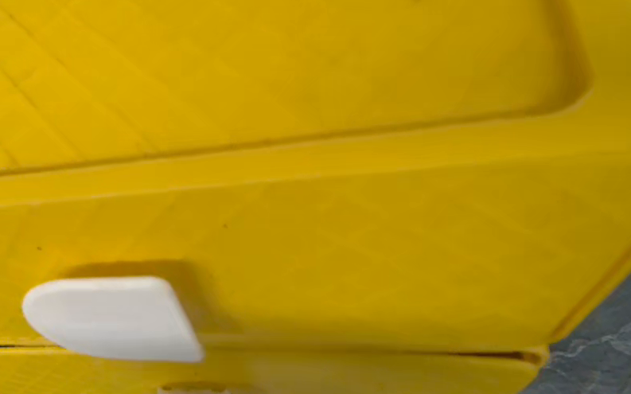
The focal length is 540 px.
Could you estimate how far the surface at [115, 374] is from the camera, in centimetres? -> approx. 15.6 centimetres
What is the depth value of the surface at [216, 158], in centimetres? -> approx. 8.3 centimetres
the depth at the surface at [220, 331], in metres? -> approx. 0.123 metres
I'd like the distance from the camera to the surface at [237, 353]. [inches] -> approx. 5.4 inches
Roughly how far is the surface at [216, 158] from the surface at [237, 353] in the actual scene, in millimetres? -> approx. 71 millimetres
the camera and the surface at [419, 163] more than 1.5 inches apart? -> yes
